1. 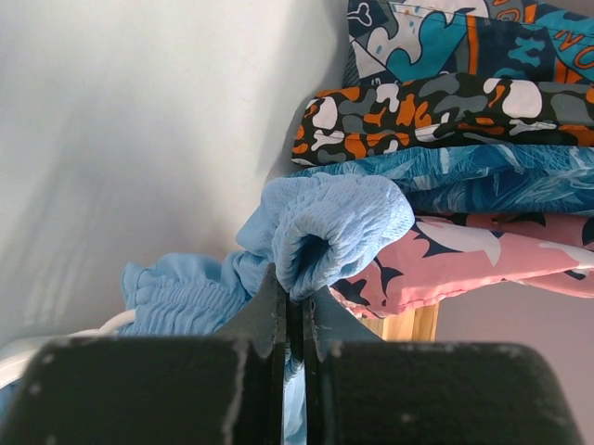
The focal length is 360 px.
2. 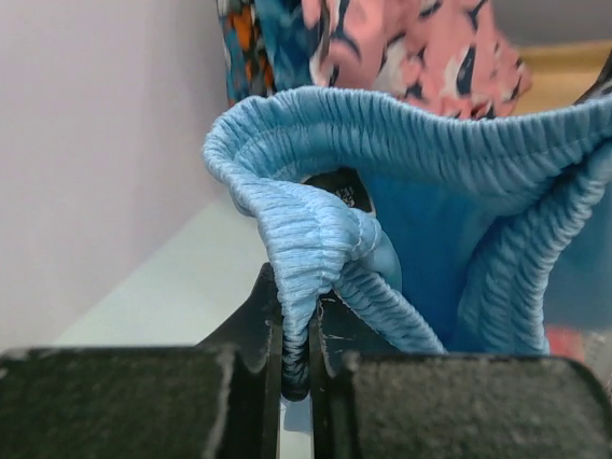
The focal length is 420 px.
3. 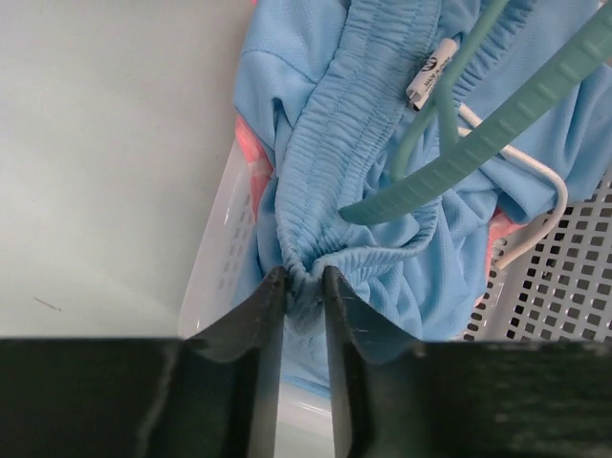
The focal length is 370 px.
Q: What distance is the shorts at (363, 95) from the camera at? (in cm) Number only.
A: 19.2
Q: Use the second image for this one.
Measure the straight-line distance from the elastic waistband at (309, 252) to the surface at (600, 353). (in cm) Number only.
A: 52.8
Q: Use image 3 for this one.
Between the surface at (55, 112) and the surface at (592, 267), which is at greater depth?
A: surface at (55, 112)
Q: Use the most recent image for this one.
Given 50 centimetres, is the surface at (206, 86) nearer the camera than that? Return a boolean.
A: True
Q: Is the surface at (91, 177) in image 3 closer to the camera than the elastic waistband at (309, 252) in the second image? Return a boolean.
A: False
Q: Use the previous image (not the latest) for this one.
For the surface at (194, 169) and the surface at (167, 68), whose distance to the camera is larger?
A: surface at (194, 169)
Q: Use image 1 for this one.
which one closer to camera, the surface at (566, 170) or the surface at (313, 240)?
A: surface at (313, 240)
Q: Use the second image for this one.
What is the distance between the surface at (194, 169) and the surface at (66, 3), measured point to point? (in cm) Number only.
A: 33.6
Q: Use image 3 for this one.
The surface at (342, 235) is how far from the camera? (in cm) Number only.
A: 17.4
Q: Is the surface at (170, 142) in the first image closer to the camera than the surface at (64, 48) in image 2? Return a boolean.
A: True
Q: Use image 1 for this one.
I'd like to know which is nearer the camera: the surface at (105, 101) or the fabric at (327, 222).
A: fabric at (327, 222)
